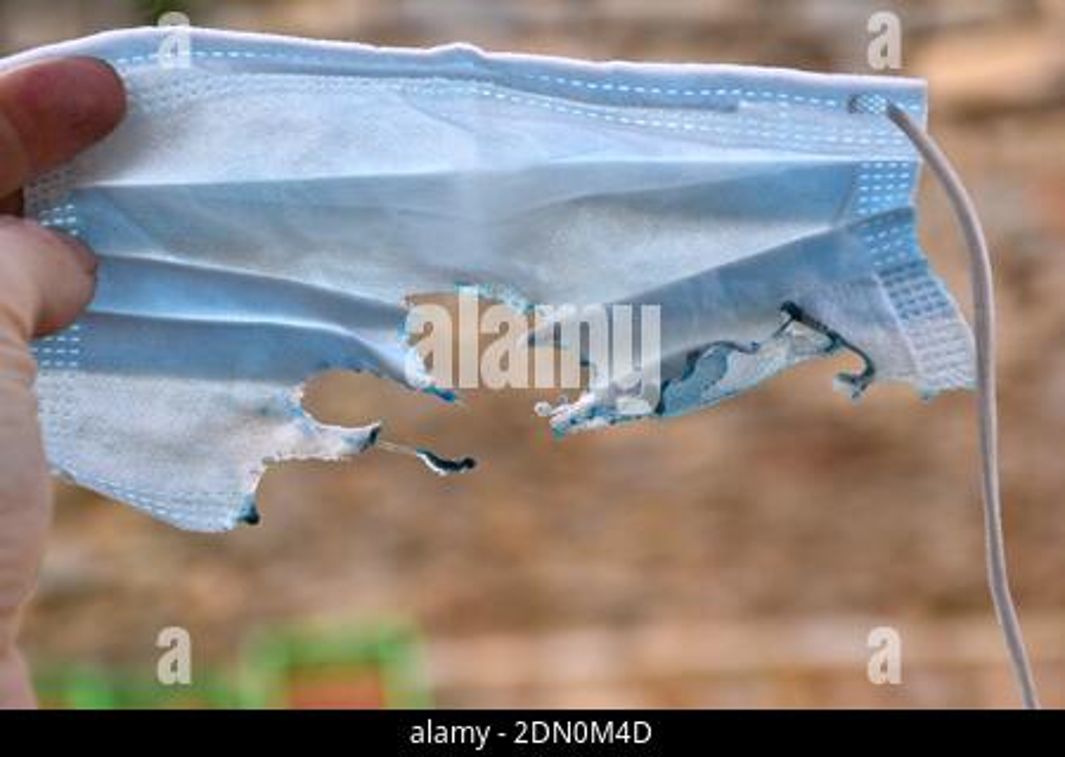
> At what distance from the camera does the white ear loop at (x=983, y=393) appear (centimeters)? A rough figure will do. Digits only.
64
